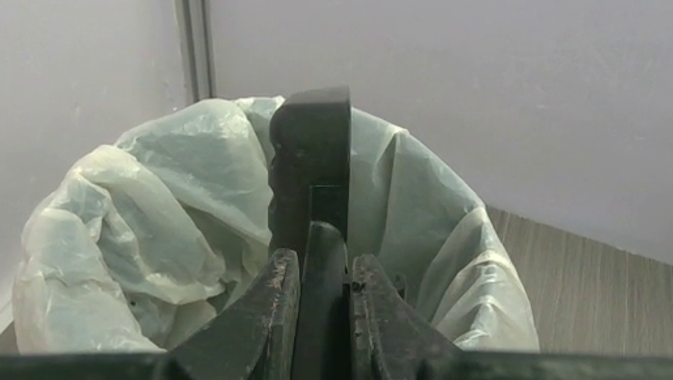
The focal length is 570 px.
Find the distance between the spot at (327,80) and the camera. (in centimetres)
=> 69.3
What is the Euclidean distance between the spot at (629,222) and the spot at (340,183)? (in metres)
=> 0.599
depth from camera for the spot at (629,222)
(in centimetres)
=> 66.5
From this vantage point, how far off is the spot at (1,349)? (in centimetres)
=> 50.1
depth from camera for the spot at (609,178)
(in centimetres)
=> 63.8
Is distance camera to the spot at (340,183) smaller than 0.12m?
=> no
